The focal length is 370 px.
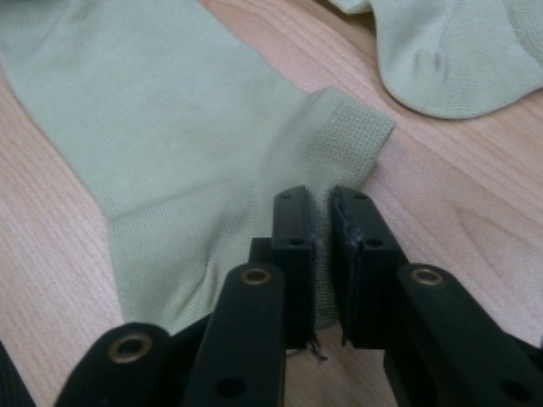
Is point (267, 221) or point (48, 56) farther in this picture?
point (48, 56)

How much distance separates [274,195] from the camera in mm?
99

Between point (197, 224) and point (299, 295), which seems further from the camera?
point (197, 224)

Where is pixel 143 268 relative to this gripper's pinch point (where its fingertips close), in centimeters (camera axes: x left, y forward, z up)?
(5.1, 0.1, -1.3)

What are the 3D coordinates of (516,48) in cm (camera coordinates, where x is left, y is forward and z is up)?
(-9.1, 13.3, 5.8)

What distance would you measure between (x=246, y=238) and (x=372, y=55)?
0.089 meters

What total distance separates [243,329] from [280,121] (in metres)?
0.086

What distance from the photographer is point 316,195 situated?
0.097 m

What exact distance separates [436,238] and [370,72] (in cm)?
6.5

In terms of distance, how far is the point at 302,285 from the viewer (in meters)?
0.076

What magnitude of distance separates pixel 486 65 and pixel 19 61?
6.91 inches

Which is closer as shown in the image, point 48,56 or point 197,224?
point 197,224

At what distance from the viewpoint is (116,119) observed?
13.1 centimetres

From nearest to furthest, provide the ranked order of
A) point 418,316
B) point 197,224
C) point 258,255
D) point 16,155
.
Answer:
point 418,316 < point 258,255 < point 197,224 < point 16,155

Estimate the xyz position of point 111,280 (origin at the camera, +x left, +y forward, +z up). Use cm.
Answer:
(4.8, 11.2, -2.3)

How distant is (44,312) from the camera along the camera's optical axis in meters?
0.110

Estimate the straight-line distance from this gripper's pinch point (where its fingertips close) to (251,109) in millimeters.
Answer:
48

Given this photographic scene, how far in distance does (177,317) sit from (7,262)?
6.4cm

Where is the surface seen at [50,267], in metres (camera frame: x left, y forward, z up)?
(0.068, 0.115, -0.020)

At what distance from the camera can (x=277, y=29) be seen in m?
0.145

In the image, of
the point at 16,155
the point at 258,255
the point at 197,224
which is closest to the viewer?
the point at 258,255

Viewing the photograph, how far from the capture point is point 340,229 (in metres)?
0.084

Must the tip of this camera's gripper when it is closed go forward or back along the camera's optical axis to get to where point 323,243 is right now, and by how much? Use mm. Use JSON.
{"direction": "back", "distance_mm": 20}

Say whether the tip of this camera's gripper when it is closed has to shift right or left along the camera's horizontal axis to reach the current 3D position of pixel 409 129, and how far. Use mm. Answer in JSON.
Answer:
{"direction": "right", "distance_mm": 35}

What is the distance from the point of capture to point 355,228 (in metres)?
0.078

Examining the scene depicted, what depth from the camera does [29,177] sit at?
0.418ft

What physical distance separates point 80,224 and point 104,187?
1.4 cm
